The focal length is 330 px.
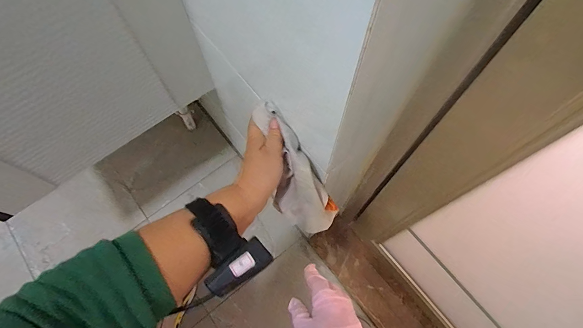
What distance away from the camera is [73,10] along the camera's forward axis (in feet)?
1.297

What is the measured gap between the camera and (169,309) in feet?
1.054

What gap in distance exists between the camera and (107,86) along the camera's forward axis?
513 mm

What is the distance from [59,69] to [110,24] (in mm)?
92

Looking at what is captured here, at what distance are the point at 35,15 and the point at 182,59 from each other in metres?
0.221

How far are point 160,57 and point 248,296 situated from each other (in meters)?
0.581

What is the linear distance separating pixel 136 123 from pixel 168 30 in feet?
0.596

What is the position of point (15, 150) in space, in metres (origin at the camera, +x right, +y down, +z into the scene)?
(-0.404, -0.019, 0.478)

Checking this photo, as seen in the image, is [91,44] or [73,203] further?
[73,203]

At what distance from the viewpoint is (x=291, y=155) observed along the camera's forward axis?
1.327 feet

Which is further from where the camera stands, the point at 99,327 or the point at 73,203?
the point at 73,203

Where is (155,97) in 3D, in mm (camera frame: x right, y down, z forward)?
(-243, -119, 584)

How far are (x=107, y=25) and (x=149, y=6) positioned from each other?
0.209 feet

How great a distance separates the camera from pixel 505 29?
0.228 metres

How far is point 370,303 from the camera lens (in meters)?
0.801

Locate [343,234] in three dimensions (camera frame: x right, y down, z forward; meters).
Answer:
(0.136, 0.183, 0.844)

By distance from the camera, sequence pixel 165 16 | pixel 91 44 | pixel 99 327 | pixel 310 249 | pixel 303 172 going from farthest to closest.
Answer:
1. pixel 310 249
2. pixel 165 16
3. pixel 91 44
4. pixel 303 172
5. pixel 99 327

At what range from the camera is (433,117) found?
0.344 meters

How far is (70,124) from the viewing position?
50.8 cm

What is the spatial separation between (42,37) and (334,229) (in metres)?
0.690

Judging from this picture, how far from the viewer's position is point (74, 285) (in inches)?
10.49

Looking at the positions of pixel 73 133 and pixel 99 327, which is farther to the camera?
pixel 73 133

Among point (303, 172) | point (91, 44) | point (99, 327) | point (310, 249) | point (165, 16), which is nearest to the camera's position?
point (99, 327)
